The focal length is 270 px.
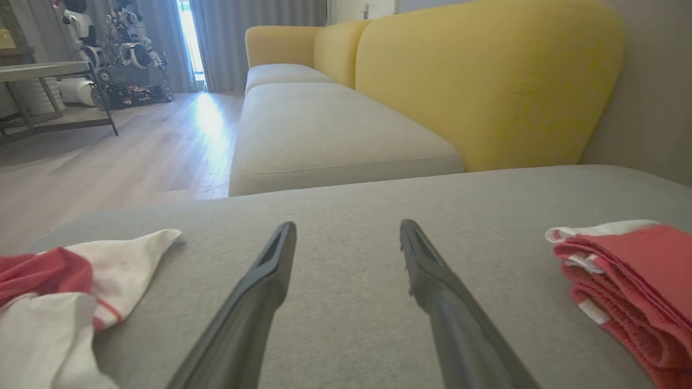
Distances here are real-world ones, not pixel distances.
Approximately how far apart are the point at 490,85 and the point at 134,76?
10.781 feet

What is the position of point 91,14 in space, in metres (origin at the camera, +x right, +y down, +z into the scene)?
(-2.528, -1.904, 2.418)

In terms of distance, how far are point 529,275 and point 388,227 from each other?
0.139 m

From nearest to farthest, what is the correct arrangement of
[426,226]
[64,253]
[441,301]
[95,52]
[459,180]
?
[441,301] → [64,253] → [426,226] → [459,180] → [95,52]

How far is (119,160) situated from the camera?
1.399m

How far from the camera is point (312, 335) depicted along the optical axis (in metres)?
0.189

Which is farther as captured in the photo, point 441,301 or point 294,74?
point 294,74

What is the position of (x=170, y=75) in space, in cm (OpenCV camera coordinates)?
(-203.5, -151.2, 297.6)

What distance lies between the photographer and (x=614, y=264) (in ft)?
0.567

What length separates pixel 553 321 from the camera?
0.199 meters

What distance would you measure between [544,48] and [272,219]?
623mm

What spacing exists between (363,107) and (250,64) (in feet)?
7.135

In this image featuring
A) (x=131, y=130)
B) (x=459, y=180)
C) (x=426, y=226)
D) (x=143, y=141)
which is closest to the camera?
(x=426, y=226)

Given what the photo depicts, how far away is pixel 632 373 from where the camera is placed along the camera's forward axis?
168mm

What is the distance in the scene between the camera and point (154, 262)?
9.32 inches

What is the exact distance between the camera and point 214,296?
0.217 m

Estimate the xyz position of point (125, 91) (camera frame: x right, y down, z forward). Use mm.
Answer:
(-2123, -1111, 2446)

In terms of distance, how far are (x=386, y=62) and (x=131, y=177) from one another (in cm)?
129.2

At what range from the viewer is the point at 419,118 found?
89.6 centimetres

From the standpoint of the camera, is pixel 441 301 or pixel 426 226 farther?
pixel 426 226

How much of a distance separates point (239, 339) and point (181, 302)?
19.3 cm

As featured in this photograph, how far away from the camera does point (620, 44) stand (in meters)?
0.542

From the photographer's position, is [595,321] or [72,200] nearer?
[595,321]
